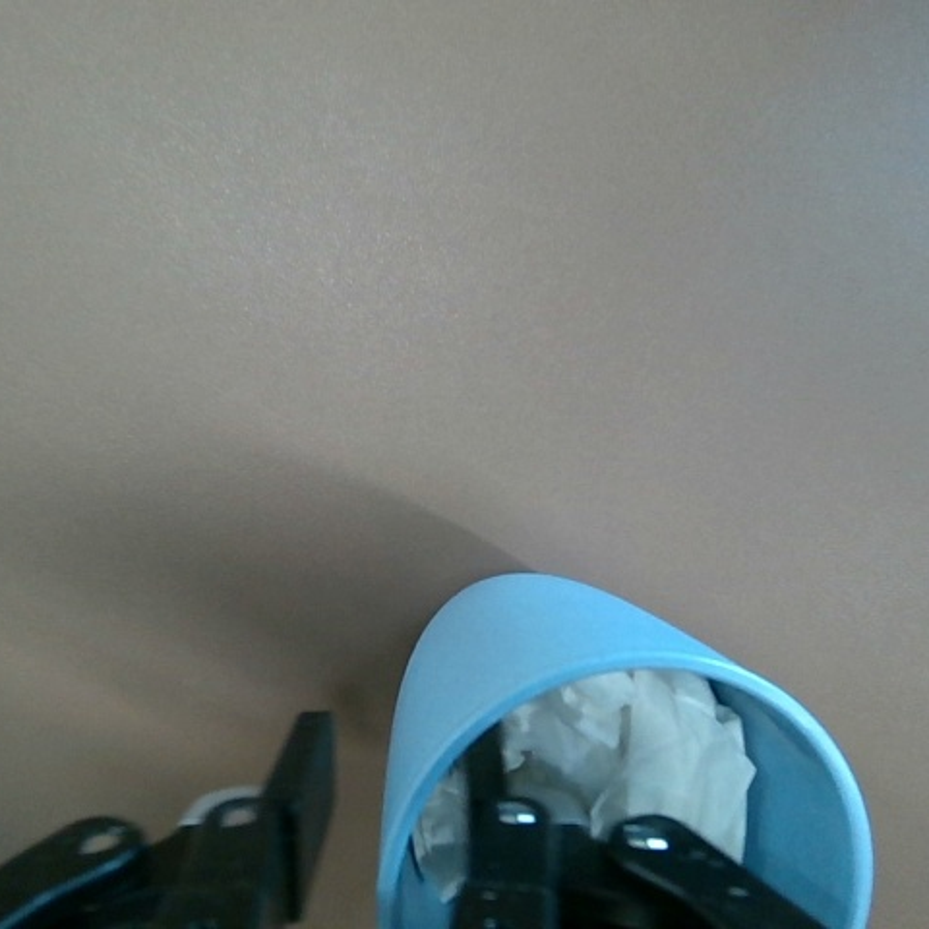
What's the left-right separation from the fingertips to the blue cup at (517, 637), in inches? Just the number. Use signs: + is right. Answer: 1.0
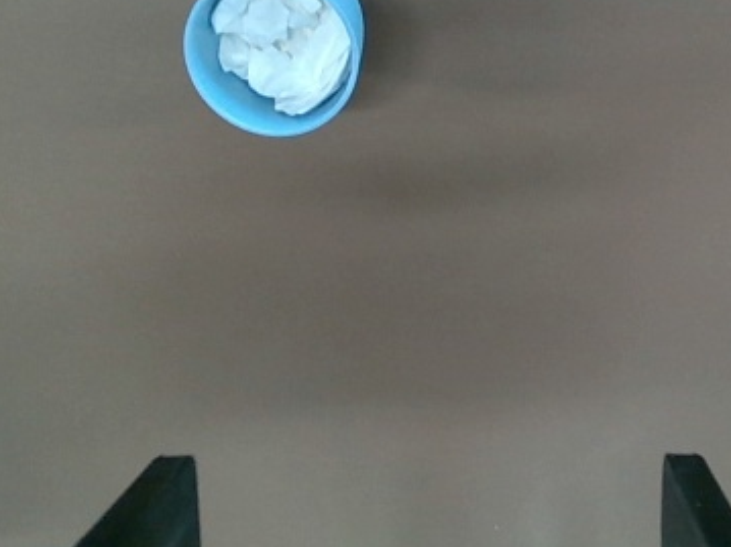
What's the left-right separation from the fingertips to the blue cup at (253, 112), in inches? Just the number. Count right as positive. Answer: -4.0
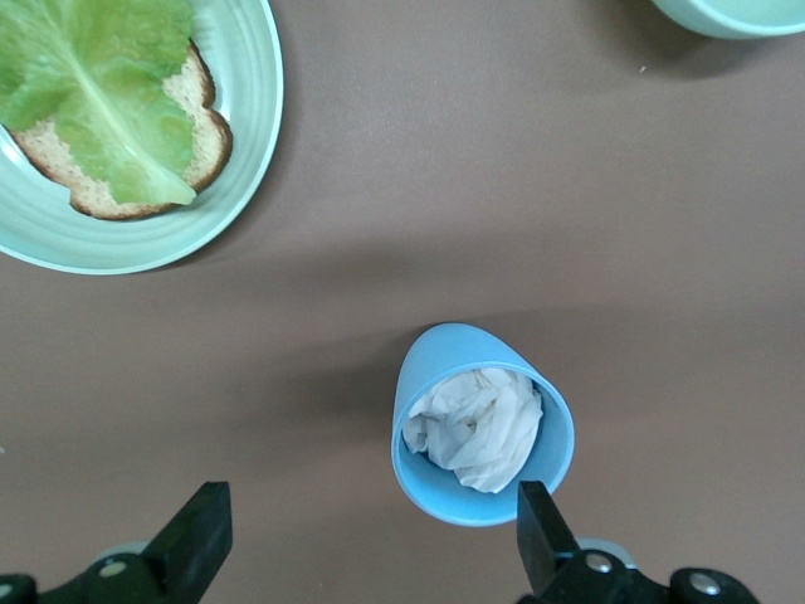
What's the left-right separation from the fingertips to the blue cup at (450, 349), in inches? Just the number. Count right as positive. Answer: 1.2
